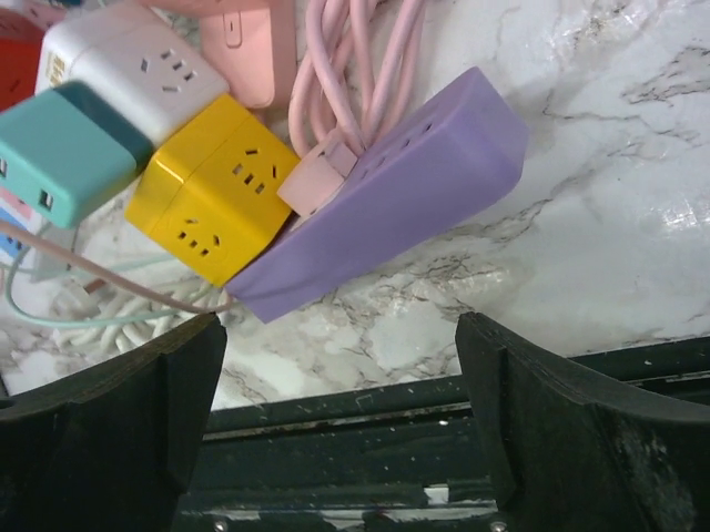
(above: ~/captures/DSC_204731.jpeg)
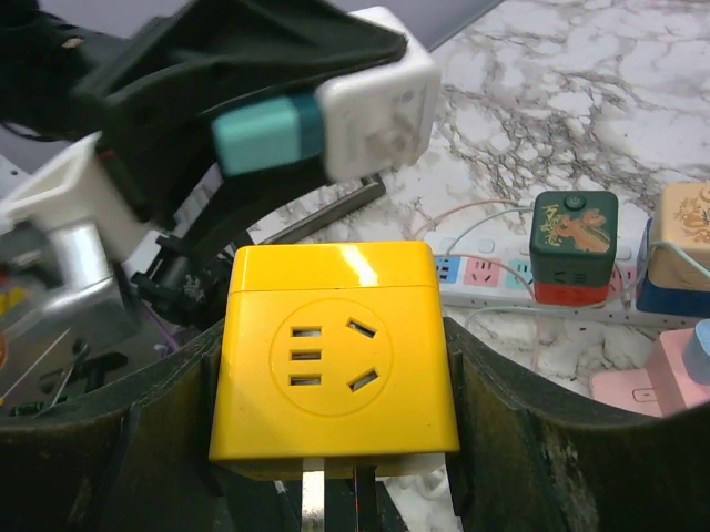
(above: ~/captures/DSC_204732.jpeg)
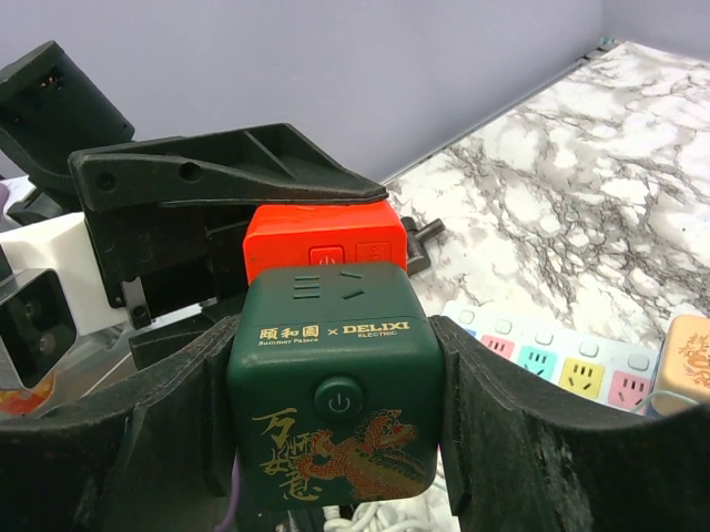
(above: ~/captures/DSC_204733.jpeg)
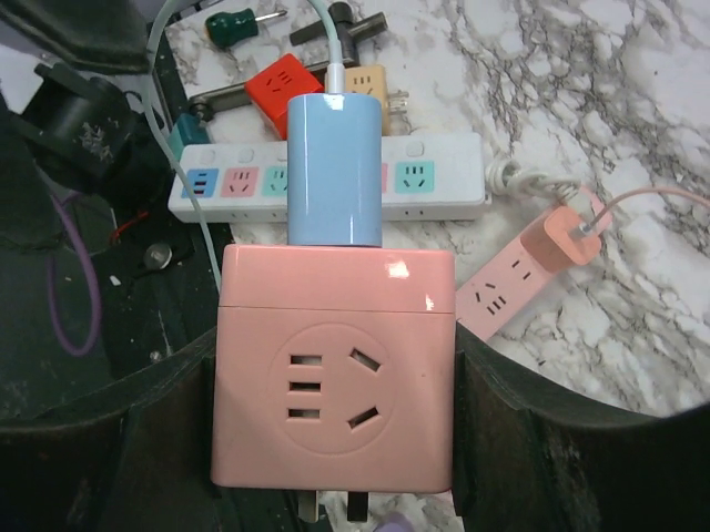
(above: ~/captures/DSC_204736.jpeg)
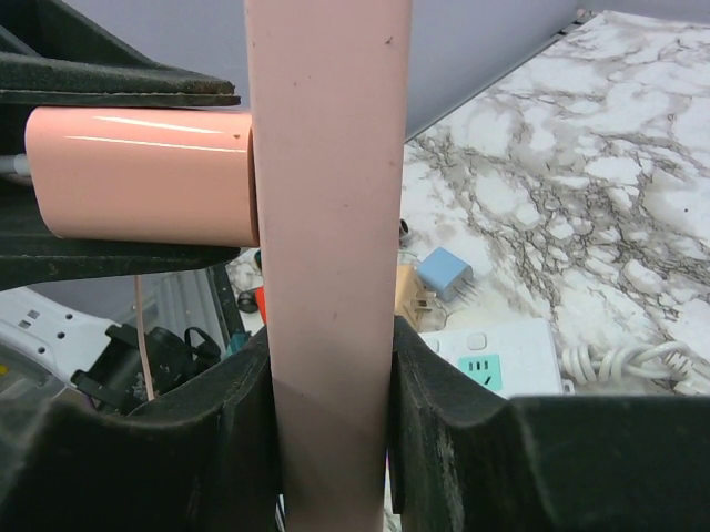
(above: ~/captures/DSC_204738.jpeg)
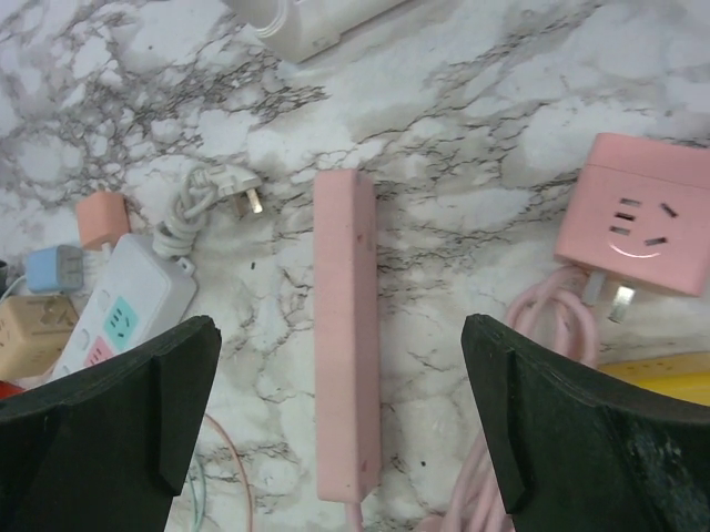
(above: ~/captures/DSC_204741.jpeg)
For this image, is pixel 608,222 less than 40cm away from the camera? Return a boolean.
true
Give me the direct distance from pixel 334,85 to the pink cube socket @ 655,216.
Approximately 22.8cm.
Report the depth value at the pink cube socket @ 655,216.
I'd say 18.1cm.
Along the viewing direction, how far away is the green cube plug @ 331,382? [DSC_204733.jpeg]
Somewhere near 10.8cm.
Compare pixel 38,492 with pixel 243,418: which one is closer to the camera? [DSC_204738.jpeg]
Pixel 38,492 is nearer the lens.
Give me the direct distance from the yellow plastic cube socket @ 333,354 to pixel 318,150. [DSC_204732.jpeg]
I'd say 11.5cm.
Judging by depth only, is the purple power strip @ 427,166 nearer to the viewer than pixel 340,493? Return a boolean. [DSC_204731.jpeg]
true
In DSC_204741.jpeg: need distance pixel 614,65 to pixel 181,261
It's about 33.3cm.
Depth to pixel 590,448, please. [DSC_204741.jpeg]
Close to 7.0cm.
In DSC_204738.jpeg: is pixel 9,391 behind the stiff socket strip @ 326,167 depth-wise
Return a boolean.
true
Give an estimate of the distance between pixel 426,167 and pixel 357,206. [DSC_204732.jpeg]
About 10.8cm, straight-line.
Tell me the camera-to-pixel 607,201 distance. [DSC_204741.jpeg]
Depth: 18.9cm.
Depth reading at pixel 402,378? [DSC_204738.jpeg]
Roughly 9.4cm from the viewpoint.
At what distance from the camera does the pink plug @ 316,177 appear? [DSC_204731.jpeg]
Close to 19.5cm.
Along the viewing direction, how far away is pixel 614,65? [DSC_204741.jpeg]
It's about 24.3cm away.
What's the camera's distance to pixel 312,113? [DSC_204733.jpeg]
I'd estimate 68.2cm.
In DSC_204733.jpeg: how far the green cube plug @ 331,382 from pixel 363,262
Somewhere around 5.7cm.
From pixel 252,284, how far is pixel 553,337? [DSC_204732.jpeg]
Best guess: 37.7cm.
